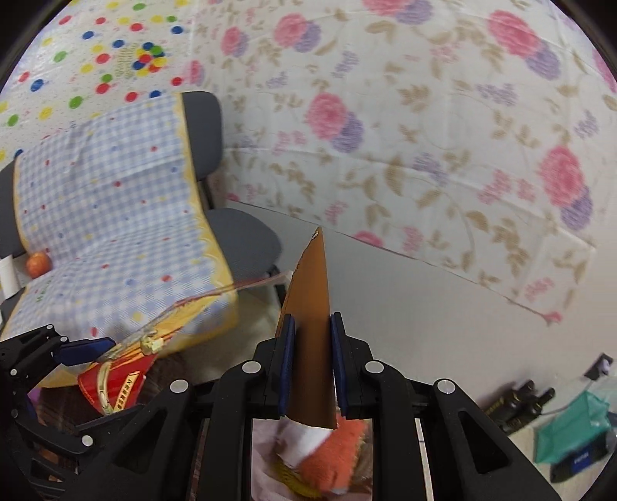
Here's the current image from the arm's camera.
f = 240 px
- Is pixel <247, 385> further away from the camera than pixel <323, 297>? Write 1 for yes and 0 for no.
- 0
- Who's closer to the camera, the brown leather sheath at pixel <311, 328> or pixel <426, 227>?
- The brown leather sheath at pixel <311, 328>
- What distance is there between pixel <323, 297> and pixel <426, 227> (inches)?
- ~16 in
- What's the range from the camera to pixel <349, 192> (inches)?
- ~20 in
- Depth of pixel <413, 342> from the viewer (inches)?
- ~23 in
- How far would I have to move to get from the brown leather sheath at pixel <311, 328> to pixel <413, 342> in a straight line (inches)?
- ~23 in
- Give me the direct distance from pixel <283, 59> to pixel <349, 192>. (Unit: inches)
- ~16 in
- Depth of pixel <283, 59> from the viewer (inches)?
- ~17 in
